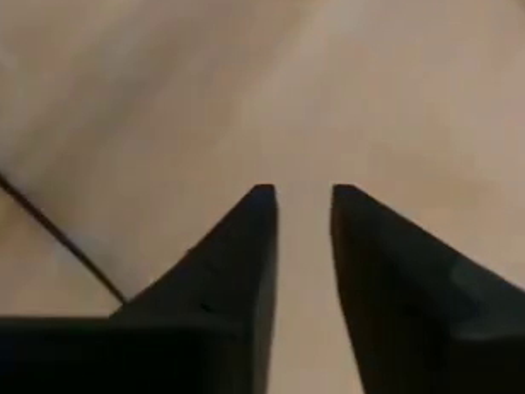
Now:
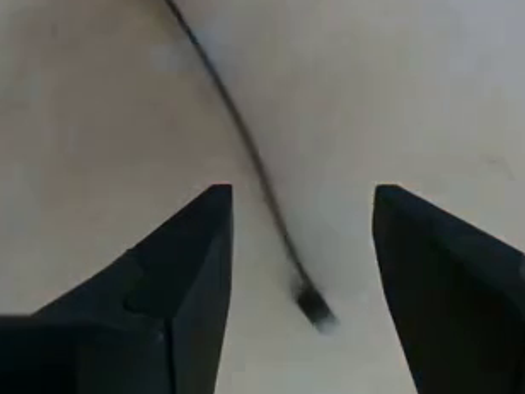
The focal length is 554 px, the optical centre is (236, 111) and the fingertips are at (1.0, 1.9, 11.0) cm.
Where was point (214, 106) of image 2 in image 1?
[96, 290]
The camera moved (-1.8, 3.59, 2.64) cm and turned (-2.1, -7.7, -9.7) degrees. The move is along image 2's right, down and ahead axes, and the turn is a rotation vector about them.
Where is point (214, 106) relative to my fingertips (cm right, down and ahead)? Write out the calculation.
In image 1: (96, 290)
Lens distortion: small
With the camera's turn undone = (96, 290) rotated by (2.1, 7.7, 9.7) degrees = (149, 244)
Shift in y = 244 - 106 = 138 px
Pixels from centre = 244 - 111 = 133 px
Depth = (focal length × move down - pixels from centre × move ahead) / shift = (554 × 3.59 - 133 × 2.64) / 138 = (1988.86 - 351.12) / 138 = 1637.74 / 138 = 11.9 cm
Right of the camera = (x - centre x) × depth / focal length = (214 - 236) × 11.9 / 554 = -0.5 cm
Down from the camera = (y - centre y) × depth / focal length = (106 - 111) × 11.9 / 554 = -0.1 cm
From the fingertips = (right, down, depth) - fingertips = (-0.5, -0.1, 11.9) - (1.0, 1.9, 11.0) = (-1.5, -2.0, 0.9) cm
Between the fingers? no
